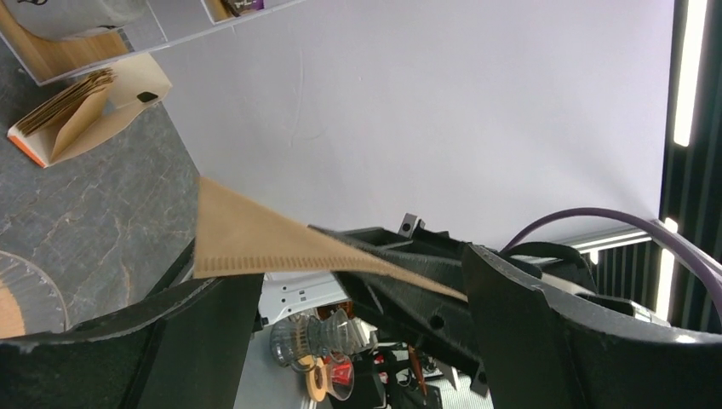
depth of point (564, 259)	0.272 m
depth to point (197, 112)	0.740 m
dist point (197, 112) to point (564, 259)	0.715 m
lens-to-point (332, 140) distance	0.767 m
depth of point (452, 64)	0.692 m
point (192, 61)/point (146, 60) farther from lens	point (192, 61)
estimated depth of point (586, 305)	0.087 m
